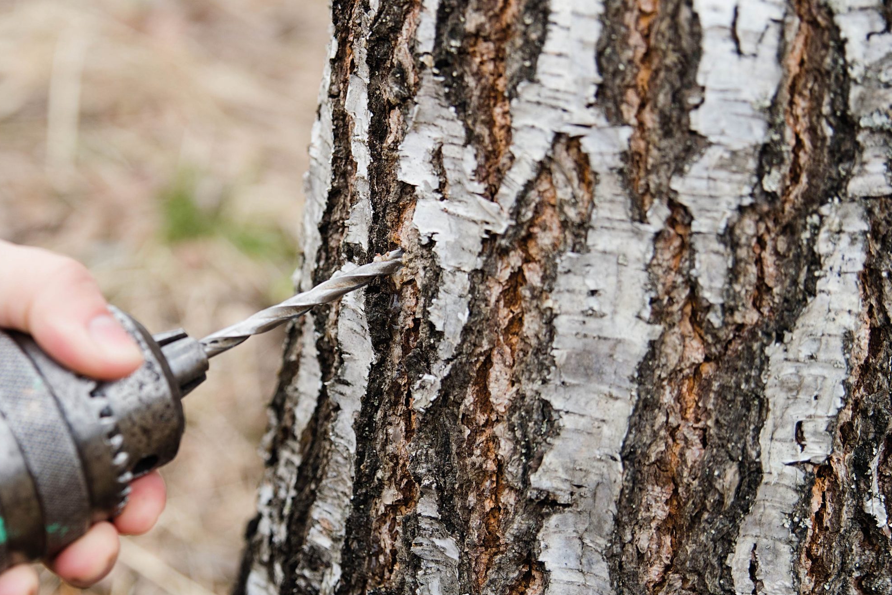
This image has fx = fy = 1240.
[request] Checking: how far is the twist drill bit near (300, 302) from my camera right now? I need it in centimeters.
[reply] 29.7
